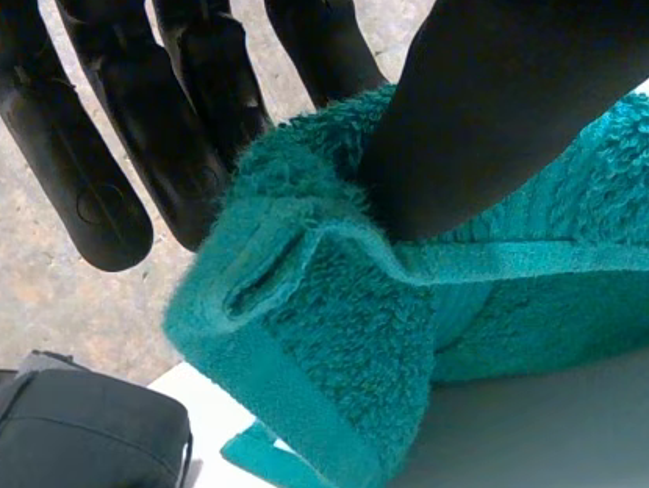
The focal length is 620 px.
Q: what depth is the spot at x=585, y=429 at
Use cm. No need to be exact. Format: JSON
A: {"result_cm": 27}
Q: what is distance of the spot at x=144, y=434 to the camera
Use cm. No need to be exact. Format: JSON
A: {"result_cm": 34}
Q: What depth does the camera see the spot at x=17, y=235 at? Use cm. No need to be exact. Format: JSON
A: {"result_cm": 58}
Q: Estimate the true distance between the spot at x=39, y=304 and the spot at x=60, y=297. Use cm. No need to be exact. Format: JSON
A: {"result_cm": 2}
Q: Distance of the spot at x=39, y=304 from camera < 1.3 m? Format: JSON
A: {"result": true}
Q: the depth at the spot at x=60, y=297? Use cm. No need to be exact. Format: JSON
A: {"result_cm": 59}
